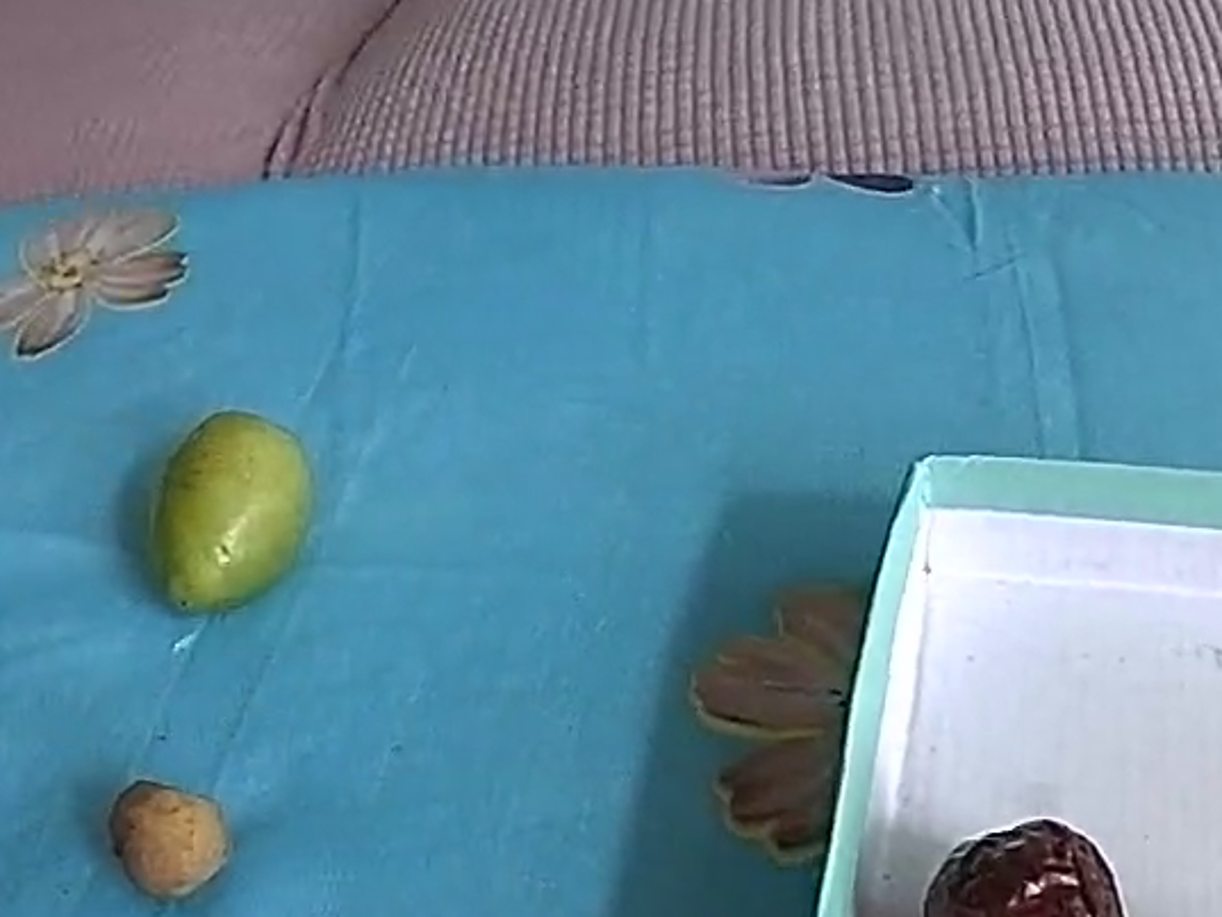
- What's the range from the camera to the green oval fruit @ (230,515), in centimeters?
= 31.3
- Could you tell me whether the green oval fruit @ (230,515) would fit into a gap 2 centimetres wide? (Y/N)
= N
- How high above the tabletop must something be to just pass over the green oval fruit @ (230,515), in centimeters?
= 2.6
